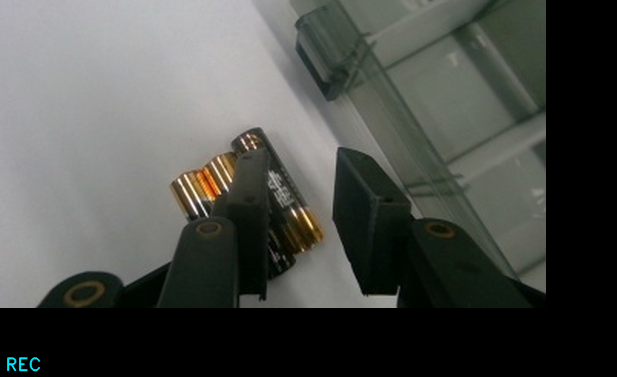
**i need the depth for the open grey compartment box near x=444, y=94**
138 mm

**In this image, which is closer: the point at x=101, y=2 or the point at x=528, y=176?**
The point at x=528, y=176

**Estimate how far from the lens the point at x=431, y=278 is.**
58 mm

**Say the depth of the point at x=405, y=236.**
74 mm

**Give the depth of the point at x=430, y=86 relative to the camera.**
138 mm

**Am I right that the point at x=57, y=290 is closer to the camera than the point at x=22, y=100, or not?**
Yes

